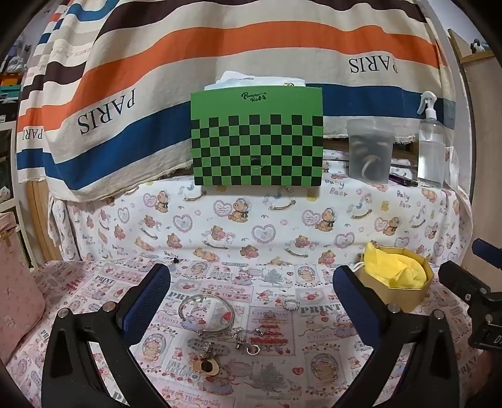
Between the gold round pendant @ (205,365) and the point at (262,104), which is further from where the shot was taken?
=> the point at (262,104)
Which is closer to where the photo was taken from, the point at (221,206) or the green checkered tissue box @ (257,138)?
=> the green checkered tissue box @ (257,138)
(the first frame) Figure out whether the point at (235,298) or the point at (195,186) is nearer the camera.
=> the point at (235,298)
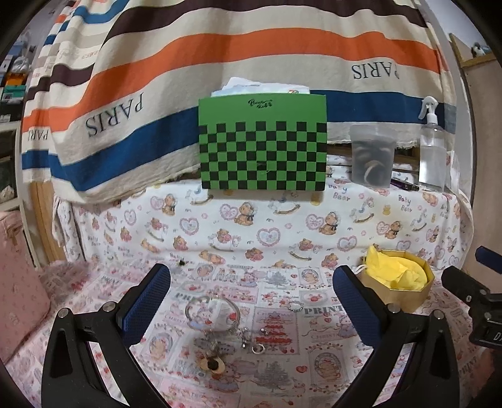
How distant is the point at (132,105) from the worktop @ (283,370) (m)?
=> about 0.422 m
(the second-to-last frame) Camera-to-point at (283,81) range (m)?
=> about 0.231 m
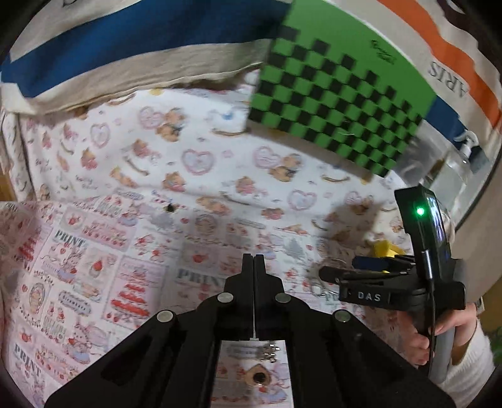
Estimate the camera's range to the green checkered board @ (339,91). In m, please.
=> about 0.127 m
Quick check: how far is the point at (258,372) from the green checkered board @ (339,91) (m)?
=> about 0.250 m
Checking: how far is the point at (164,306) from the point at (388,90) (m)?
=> about 0.282 m
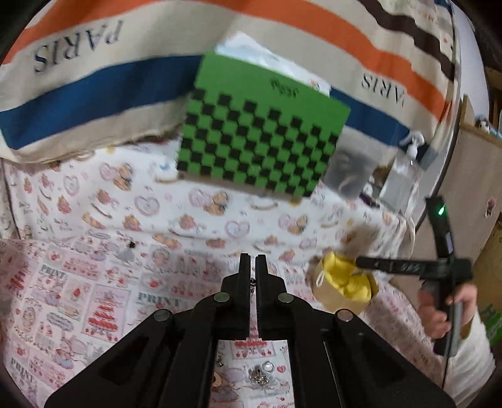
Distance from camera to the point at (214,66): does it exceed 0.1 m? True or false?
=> true
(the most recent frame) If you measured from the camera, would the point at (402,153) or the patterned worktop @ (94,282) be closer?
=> the patterned worktop @ (94,282)
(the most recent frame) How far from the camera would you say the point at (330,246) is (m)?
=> about 0.344 m
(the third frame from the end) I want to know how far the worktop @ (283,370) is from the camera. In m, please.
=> about 0.133 m
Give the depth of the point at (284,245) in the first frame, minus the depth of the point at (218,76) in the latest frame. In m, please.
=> 0.143 m
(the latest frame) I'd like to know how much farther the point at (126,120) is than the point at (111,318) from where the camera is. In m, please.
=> about 0.038 m
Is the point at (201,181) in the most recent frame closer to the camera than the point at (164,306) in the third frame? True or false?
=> false
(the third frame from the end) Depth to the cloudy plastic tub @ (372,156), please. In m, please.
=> about 0.261 m
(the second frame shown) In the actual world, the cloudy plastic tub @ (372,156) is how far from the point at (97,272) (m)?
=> about 0.540 m
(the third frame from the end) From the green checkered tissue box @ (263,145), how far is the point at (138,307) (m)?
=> about 0.222 m
